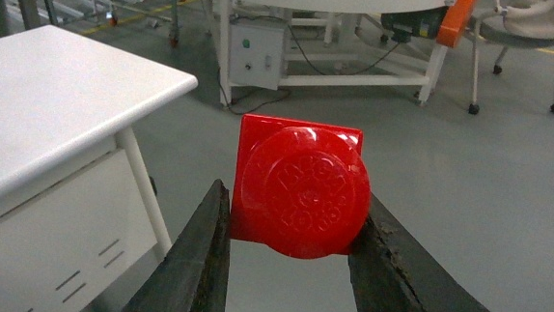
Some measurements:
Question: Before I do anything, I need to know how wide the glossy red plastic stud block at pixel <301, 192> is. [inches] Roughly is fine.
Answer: 1 in.

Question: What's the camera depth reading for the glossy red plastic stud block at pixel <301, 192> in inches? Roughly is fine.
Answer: 3 in.

